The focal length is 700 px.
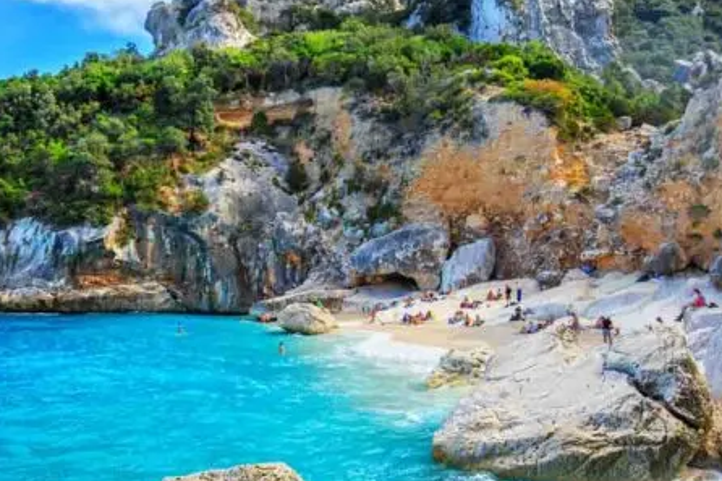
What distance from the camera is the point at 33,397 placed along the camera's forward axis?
667 inches

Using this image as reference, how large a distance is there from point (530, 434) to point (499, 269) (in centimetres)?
2479

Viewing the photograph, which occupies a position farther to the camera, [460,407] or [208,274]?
[208,274]

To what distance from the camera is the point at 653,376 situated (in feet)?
40.0

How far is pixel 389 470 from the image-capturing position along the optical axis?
1234 centimetres

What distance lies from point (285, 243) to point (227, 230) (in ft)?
11.3

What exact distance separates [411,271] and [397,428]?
73.8 ft

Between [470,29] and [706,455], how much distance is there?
180ft

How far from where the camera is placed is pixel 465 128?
39.4 m

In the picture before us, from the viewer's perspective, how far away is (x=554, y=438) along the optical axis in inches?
461

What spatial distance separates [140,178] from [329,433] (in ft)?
95.1

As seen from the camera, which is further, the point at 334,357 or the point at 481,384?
the point at 334,357

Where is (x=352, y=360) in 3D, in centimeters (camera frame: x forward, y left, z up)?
(2329, 47, -381)

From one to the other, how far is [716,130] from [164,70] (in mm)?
33878

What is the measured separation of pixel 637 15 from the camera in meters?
69.4

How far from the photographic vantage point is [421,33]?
2298 inches

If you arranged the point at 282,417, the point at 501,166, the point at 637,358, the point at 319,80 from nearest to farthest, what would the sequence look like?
the point at 637,358 < the point at 282,417 < the point at 501,166 < the point at 319,80

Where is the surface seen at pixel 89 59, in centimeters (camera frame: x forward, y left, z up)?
(5563, 2323, 1551)

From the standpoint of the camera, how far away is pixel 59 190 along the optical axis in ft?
128

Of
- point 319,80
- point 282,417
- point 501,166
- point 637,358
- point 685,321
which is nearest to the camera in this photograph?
point 637,358

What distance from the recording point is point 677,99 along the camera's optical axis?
45539mm

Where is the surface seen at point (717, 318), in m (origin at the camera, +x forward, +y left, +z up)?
(19.89, -8.95, -1.88)

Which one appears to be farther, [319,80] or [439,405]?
[319,80]
